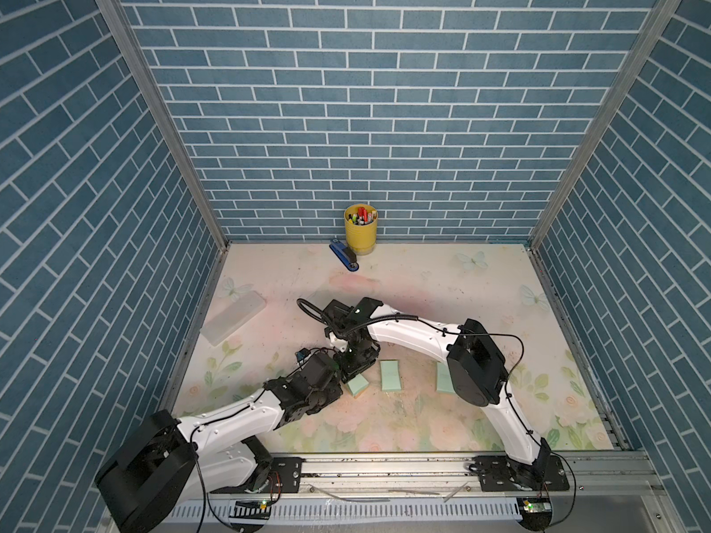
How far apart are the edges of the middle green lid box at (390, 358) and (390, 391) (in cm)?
8.6
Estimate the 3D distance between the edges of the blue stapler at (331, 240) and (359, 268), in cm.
15.0
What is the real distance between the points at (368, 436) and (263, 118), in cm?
89.2
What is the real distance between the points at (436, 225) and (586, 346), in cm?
61.4
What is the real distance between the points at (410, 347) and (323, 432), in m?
0.378
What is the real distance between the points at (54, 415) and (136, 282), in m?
0.313
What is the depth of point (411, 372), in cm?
91.9
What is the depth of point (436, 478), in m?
0.762
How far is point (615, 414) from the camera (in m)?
0.889
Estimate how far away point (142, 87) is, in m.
0.814
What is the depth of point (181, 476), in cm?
42.1
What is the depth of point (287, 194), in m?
1.109
